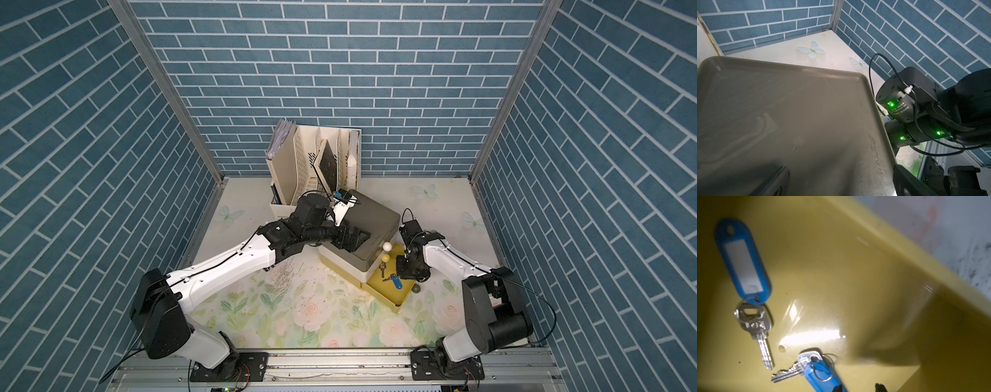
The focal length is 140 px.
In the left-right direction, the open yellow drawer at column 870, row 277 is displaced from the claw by 9 millimeters right.
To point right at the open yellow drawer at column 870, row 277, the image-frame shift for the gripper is up.
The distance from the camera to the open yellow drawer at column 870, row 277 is 91 millimeters.
